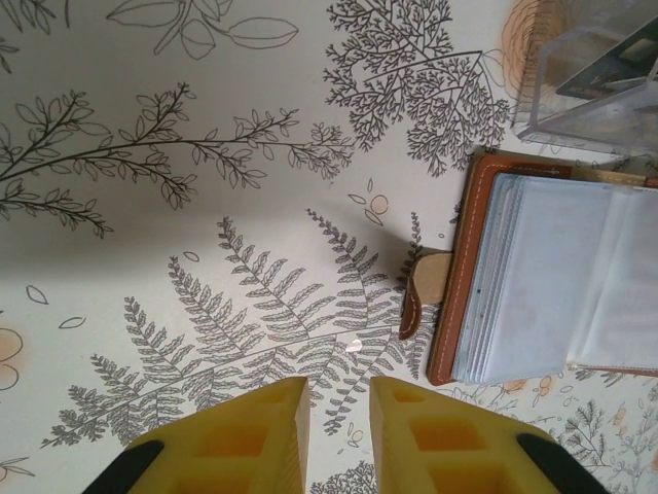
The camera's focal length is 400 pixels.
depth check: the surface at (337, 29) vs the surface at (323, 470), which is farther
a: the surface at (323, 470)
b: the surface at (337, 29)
a
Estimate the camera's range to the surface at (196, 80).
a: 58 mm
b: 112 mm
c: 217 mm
b
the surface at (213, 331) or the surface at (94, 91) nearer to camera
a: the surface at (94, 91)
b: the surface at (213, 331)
a
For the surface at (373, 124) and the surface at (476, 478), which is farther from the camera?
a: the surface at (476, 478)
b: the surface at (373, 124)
b
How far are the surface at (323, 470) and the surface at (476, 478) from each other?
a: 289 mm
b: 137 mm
b
